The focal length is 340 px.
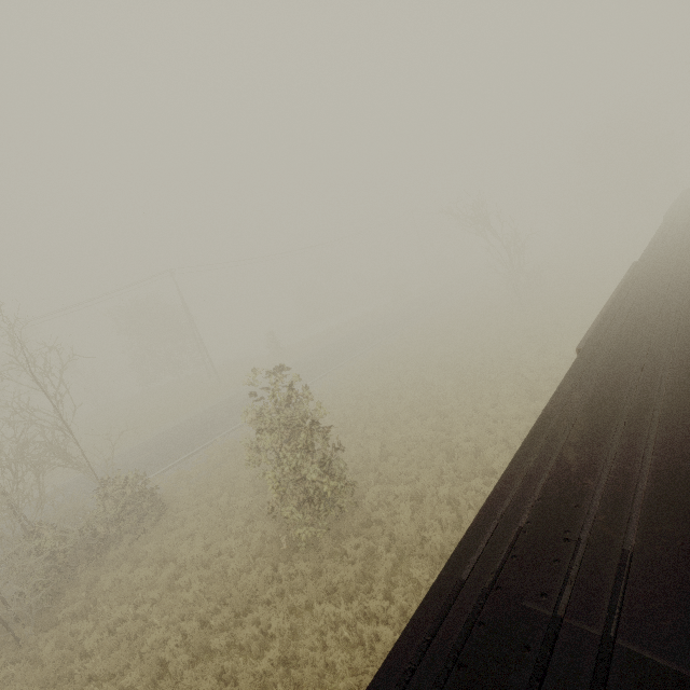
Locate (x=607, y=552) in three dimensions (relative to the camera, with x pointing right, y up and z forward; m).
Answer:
(2.09, -1.66, 2.75)

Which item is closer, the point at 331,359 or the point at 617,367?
the point at 617,367

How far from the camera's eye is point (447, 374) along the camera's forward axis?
20516 millimetres

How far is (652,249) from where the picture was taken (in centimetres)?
1193

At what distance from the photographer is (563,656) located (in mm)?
2240

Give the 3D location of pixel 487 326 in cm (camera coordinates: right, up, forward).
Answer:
(1082, 143, 2612)

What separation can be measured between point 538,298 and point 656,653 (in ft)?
102

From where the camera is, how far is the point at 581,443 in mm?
4082

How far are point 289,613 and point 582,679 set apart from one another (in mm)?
9467

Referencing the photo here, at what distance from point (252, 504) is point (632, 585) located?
13.6 metres

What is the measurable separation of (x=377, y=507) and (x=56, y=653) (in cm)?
1032

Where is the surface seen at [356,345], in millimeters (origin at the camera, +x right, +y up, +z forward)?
(1067, -51, 32531)

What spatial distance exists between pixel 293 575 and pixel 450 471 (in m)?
6.16

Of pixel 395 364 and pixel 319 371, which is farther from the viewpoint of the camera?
pixel 319 371

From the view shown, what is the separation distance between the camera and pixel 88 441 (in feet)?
97.4

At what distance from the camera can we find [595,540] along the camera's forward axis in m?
2.88

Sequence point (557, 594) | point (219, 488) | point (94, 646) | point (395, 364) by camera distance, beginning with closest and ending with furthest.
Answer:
1. point (557, 594)
2. point (94, 646)
3. point (219, 488)
4. point (395, 364)

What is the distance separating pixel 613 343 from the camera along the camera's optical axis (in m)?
6.26

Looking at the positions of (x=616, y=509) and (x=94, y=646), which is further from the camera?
(x=94, y=646)

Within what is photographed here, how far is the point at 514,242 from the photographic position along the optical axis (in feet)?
89.4

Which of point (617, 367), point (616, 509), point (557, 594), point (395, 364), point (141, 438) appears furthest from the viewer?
point (141, 438)
